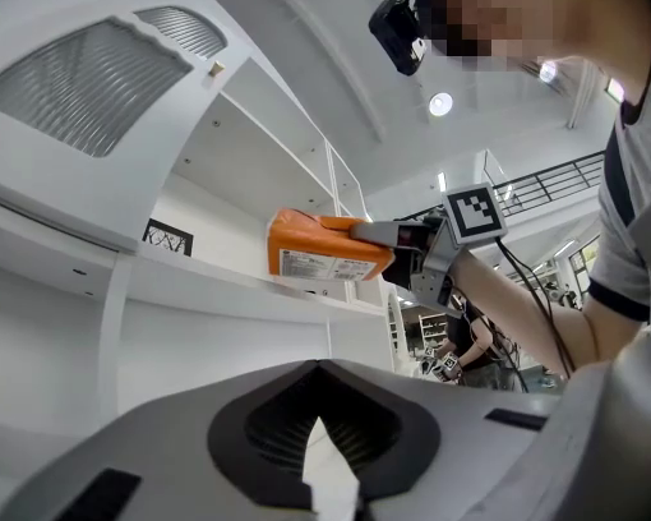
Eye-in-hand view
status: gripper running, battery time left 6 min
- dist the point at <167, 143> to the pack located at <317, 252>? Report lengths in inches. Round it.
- About 8in
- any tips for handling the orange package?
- grip it gently but firmly
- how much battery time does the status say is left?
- there are 6 min of battery time left.
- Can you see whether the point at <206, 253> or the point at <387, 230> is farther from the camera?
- The point at <206, 253>
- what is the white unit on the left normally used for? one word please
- storage
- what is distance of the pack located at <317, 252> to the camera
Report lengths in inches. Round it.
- About 9in
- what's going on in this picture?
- a person wearing a head-mounted device is using a hand-held gripper to hold an orange package next to a white shelving unit.
